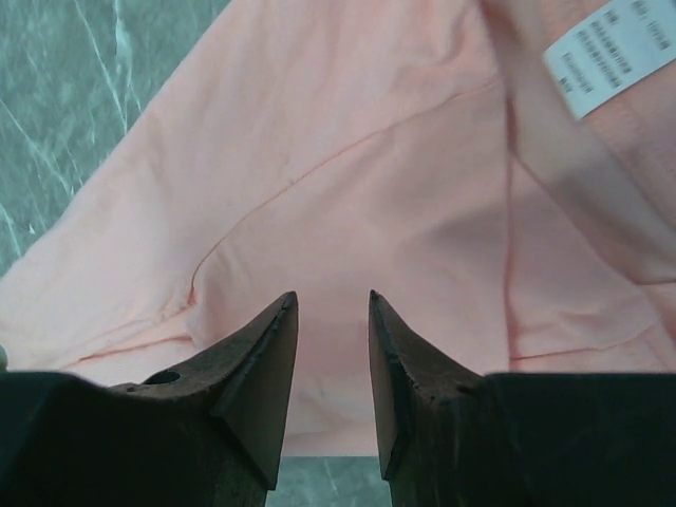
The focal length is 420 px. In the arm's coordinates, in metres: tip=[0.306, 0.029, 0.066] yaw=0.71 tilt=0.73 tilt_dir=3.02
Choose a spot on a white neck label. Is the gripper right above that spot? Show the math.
White neck label: at (625, 41)
Where the gripper would land: (397, 255)
Error right in the picture ≈ 0.074 m
Error up in the picture ≈ 0.084 m
Picture right, in the arm's axes = (cos(yaw), sin(yaw)) = (cos(0.71), sin(0.71)) = (0.758, 0.652)
Picture up, in the arm's axes = (-sin(yaw), cos(yaw)) = (-0.652, 0.758)
Move = error right × picture right + error up × picture up = 0.074 × (0.758, 0.652) + 0.084 × (-0.652, 0.758) = (0.001, 0.112) m
New position = tip + move = (0.306, 0.029) + (0.001, 0.112) = (0.307, 0.141) m
Length of the move = √(0.001² + 0.112²) = 0.112 m
Lined up (within 0.02 m)? 0.112 ≥ 0.02, so no
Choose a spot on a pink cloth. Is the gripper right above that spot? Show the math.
Pink cloth: at (334, 150)
Where the gripper would land: (397, 255)
Error right in the picture ≈ -0.033 m
Error up in the picture ≈ 0.046 m
Picture right, in the arm's axes = (cos(yaw), sin(yaw)) = (cos(0.71), sin(0.71)) = (0.758, 0.652)
Picture up, in the arm's axes = (-sin(yaw), cos(yaw)) = (-0.652, 0.758)
Move = error right × picture right + error up × picture up = -0.033 × (0.758, 0.652) + 0.046 × (-0.652, 0.758) = (-0.055, 0.013) m
New position = tip + move = (0.306, 0.029) + (-0.055, 0.013) = (0.251, 0.042) m
Length of the move = √((-0.055)² + 0.013²) = 0.057 m
Lined up (within 0.02 m)? 0.057 ≥ 0.02, so no
